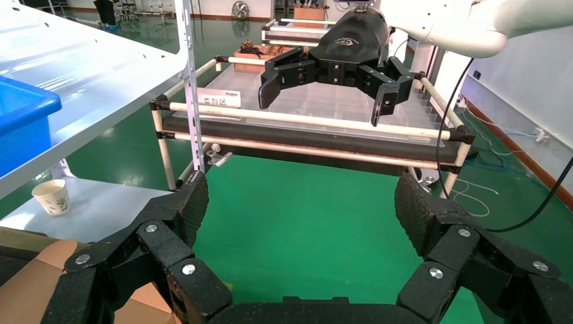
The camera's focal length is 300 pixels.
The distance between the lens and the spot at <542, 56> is 265.1 cm.
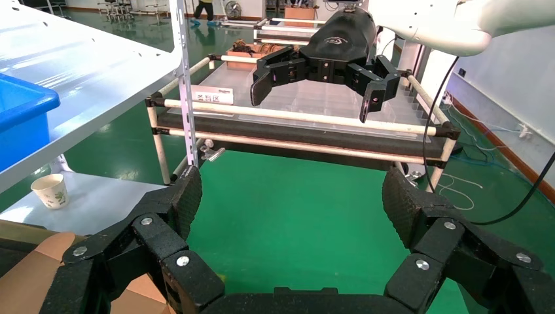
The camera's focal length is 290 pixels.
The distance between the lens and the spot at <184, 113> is 76.6 cm.
